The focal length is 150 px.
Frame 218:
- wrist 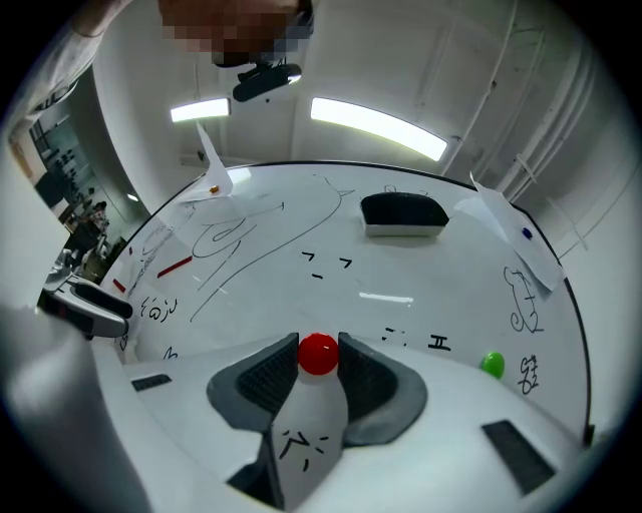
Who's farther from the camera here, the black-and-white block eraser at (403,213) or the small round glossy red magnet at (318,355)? the black-and-white block eraser
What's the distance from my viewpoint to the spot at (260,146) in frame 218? around 2.121m
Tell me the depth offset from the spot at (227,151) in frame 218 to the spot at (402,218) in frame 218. around -2.135m
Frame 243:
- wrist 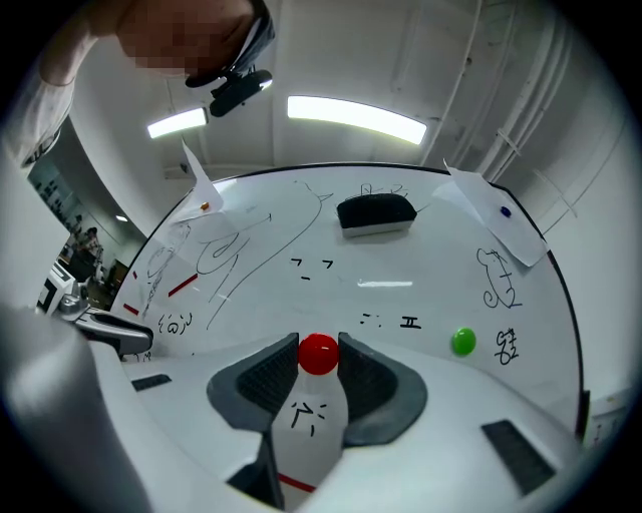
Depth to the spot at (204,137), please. around 1.887m
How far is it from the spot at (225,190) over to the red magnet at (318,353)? around 0.522m
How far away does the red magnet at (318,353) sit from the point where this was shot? around 0.099m
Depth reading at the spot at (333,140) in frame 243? around 1.745m
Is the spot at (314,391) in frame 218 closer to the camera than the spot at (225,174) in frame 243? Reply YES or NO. YES
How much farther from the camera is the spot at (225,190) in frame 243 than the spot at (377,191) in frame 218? 0.152m
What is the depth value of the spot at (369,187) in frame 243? around 0.299m
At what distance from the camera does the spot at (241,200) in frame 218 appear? around 0.290m
